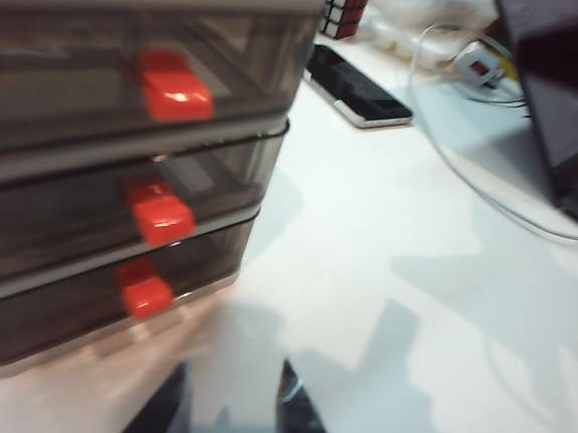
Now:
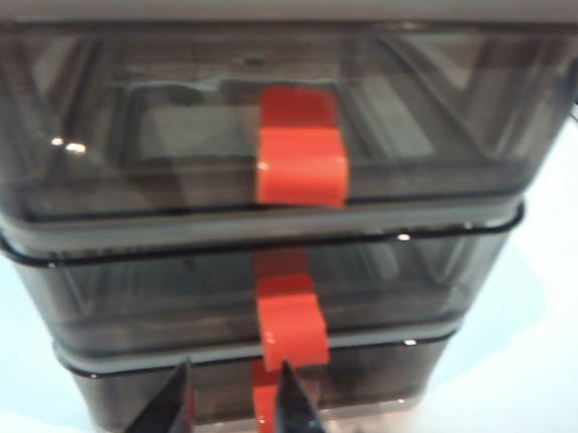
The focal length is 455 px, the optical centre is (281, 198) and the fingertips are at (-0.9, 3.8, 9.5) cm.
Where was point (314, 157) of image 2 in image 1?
[188, 90]
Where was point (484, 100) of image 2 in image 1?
[257, 57]
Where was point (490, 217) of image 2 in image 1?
[271, 128]
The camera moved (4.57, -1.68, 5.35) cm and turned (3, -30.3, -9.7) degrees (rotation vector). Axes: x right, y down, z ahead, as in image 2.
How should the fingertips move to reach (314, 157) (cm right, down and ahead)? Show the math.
Same point in image 1: (188, 90)
Lens distortion: small
With the camera's turn undone = (188, 90) rotated by (-3, 30.3, 9.7) degrees = (453, 118)
Shift in x = 453 - 314 = 139 px
Pixels from centre = 453 - 281 = 172 px
Depth = (focal length * move right - pixels from centre * move ahead) / shift = (455 * 4.57 - 172 * 5.35) / 139 = (2079.35 - 920.2) / 139 = 1159.15 / 139 = 8.3 cm
Right of the camera = (x - centre x) * depth / focal length = (314 - 281) * 8.3 / 455 = 0.6 cm
Down from the camera = (y - centre y) * depth / focal length = (157 - 198) * 8.3 / 455 = -0.7 cm
Offset = (right, down, depth) - fingertips = (0.6, -0.7, 8.3) - (-0.9, 3.8, 9.5) = (1.5, -4.5, -1.2) cm
Is that point where the fingertips would close? no
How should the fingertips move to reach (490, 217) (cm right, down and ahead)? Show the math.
Same point in image 1: (271, 128)
Lens distortion: small
With the camera's turn undone = (271, 128) rotated by (-3, 30.3, 9.7) degrees = (544, 166)
Shift in x = 544 - 490 = 54 px
Pixels from centre = 544 - 281 = 263 px
Depth = (focal length * move right - pixels from centre * move ahead) / shift = (455 * 4.57 - 263 * 5.35) / 54 = (2079.35 - 1407.05) / 54 = 672.3 / 54 = 12.4 cm
Right of the camera = (x - centre x) * depth / focal length = (490 - 281) * 12.4 / 455 = 5.7 cm
Down from the camera = (y - centre y) * depth / focal length = (217 - 198) * 12.4 / 455 = 0.5 cm
Offset = (right, down, depth) - fingertips = (5.7, 0.5, 12.4) - (-0.9, 3.8, 9.5) = (6.6, -3.3, 2.9) cm
Is that point where the fingertips would close? no
